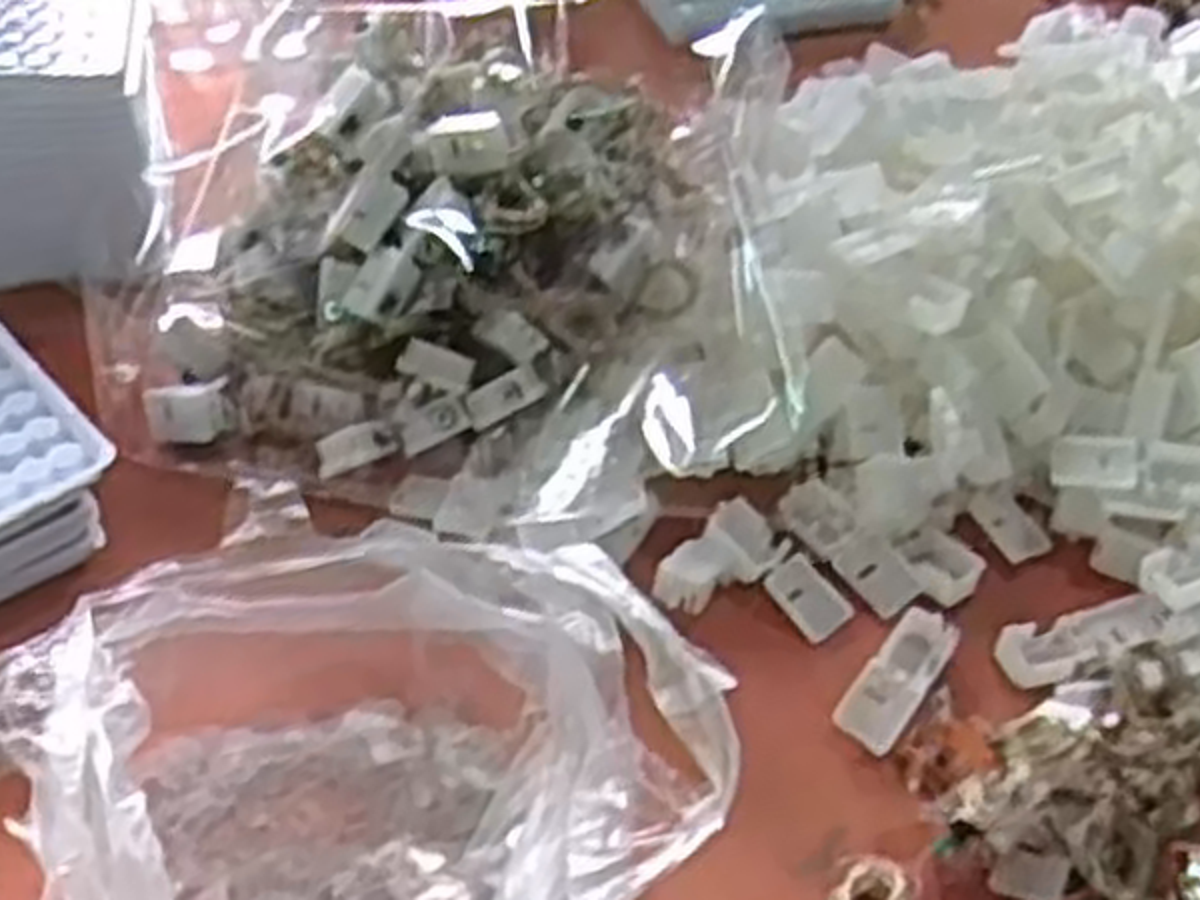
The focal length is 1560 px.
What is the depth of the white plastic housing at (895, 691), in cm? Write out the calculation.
Edge pixels: (943, 616), (854, 740)
Real size ~ 4.8 cm
Size in the image = sqrt((943 - 854)**2 + (740 - 616)**2) = 153 px
Distance = focal length * real size / size in the image = 1560 * 4.8 / 153 = 48.9 cm
